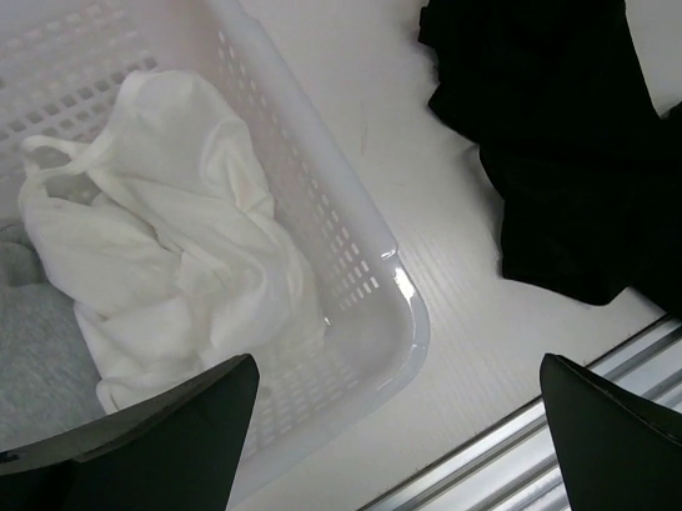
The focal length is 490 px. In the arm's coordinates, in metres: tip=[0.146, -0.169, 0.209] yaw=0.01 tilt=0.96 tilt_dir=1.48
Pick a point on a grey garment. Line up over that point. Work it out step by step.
Grey garment: at (48, 371)
Going straight down, the gripper lands at: (371, 354)
Gap right in the image: about -0.168 m
Gap up in the image: about -0.009 m
Image right, in the arm's axes = (cos(yaw), sin(yaw)) = (cos(0.01), sin(0.01)) = (1.000, 0.010)
Image up, in the arm's axes = (-sin(yaw), cos(yaw)) = (-0.010, 1.000)
Move = gap right * image right + gap up * image up = -0.168 * (1.000, 0.010) + (-0.009) * (-0.010, 1.000) = (-0.168, -0.011) m
Target = tip + move = (0.146, -0.169) + (-0.168, -0.011) = (-0.022, -0.180) m
Length of the move = sqrt((-0.168)^2 + (-0.011)^2) = 0.168 m
Lined up to begin with (within 0.02 m)? 0.168 >= 0.02, so no
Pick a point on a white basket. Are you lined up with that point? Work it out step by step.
White basket: at (68, 50)
Going straight down, the gripper lands at: (371, 354)
Gap right in the image: about -0.163 m
Gap up in the image: about 0.163 m
Image right, in the arm's axes = (cos(yaw), sin(yaw)) = (cos(0.01), sin(0.01)) = (1.000, 0.010)
Image up, in the arm's axes = (-sin(yaw), cos(yaw)) = (-0.010, 1.000)
Move = gap right * image right + gap up * image up = -0.163 * (1.000, 0.010) + 0.163 * (-0.010, 1.000) = (-0.165, 0.161) m
Target = tip + move = (0.146, -0.169) + (-0.165, 0.161) = (-0.019, -0.008) m
Length of the move = sqrt((-0.165)^2 + 0.161^2) = 0.231 m
Lined up (within 0.02 m)? 0.231 >= 0.02, so no
